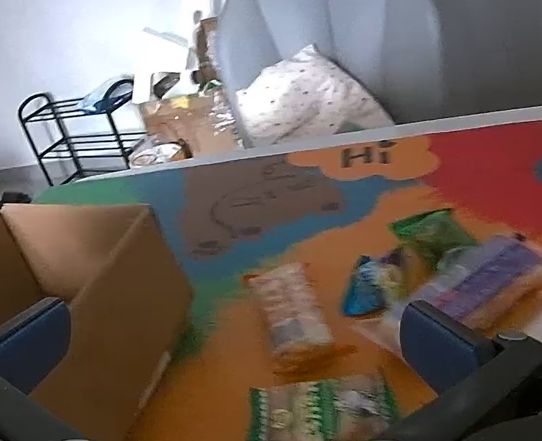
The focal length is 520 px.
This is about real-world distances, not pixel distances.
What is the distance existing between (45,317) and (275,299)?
237 mm

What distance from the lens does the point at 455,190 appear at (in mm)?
431

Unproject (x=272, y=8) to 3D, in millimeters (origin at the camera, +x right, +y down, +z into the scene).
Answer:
(7, -448, 1046)

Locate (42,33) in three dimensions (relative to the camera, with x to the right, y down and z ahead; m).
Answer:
(-1.065, -0.866, 2.166)

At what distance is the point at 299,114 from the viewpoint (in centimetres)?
100.0

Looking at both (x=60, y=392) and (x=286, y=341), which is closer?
(x=60, y=392)

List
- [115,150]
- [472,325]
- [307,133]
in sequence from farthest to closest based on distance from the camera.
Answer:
[115,150]
[307,133]
[472,325]

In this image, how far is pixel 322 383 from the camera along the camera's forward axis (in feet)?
0.914

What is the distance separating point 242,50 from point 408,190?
2.286 feet

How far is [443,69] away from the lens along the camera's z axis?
923mm

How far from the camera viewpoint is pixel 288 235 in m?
0.441

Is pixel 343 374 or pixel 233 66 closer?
pixel 343 374

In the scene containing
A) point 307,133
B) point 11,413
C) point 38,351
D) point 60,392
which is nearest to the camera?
point 11,413

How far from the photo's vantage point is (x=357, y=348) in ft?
1.027

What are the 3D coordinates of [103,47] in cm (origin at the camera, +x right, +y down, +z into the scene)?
(-74.0, -76.3, 214.4)

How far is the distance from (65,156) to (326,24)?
1888mm

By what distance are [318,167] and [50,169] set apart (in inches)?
91.86

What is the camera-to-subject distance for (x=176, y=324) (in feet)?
1.093

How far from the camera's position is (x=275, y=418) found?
0.870 ft

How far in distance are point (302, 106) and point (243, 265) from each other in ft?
2.082

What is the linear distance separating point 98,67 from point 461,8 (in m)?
1.571

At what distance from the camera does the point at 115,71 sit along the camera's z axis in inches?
86.62

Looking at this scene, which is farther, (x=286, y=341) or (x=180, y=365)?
(x=180, y=365)
